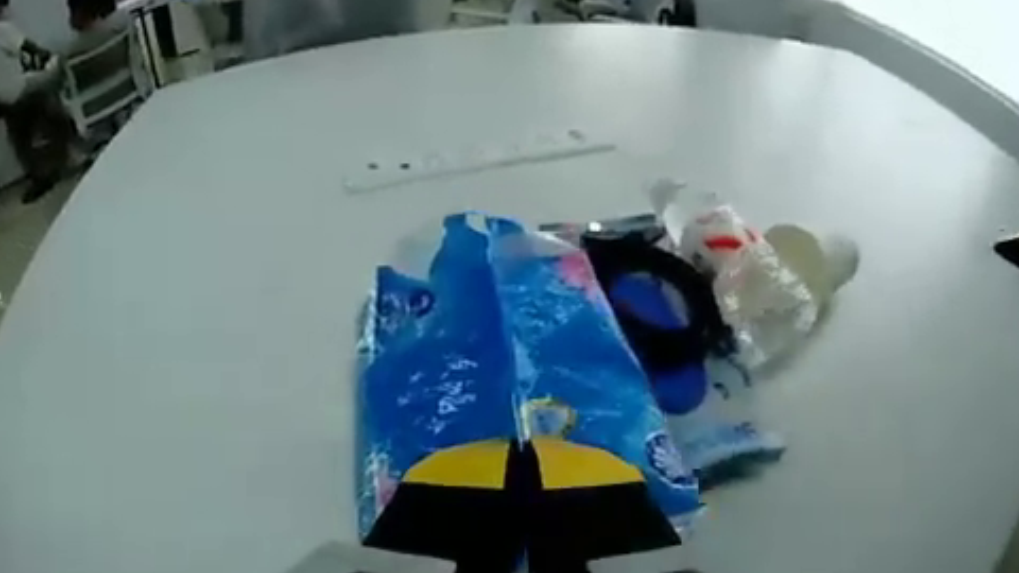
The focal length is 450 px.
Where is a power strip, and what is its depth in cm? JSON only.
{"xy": [376, 175], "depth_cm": 28.1}
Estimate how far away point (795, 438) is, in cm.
16.2
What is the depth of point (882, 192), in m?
0.294
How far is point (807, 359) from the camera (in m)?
0.191
